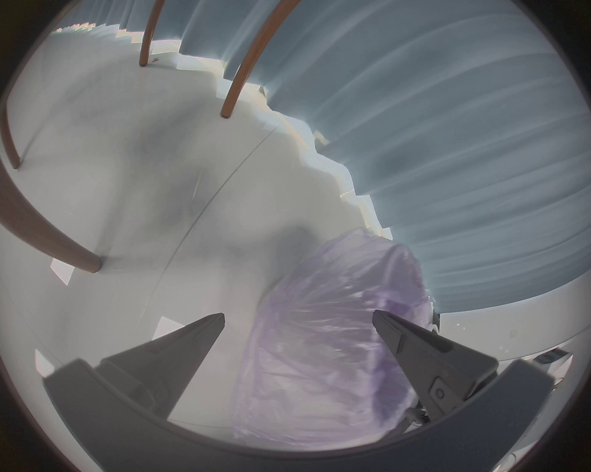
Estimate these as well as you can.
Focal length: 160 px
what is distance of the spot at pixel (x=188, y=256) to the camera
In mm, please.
232 mm

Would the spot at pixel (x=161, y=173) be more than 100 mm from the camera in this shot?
yes

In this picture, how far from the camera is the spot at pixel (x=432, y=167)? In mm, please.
359 mm

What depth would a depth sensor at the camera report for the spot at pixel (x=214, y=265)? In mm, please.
257 mm

